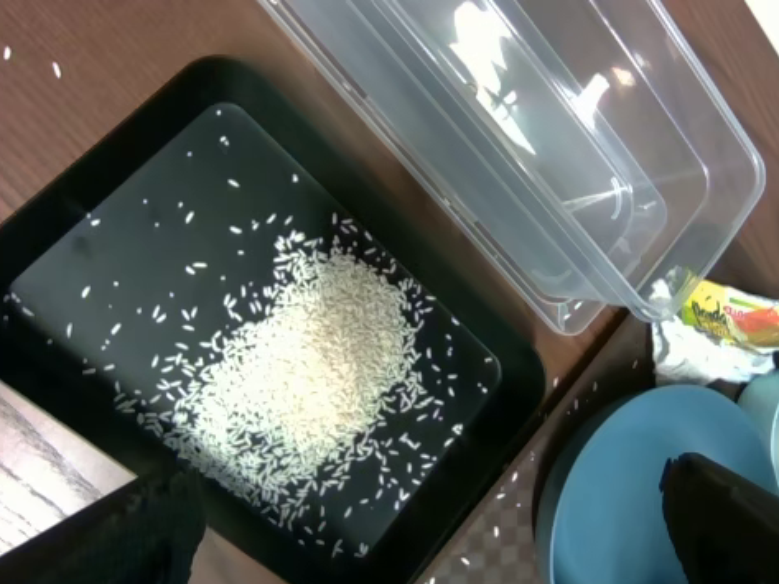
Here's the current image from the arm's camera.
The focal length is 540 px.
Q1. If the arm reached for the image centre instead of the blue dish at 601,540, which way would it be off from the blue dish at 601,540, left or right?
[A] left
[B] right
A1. A

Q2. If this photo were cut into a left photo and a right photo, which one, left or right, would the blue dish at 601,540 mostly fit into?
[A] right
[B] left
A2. A

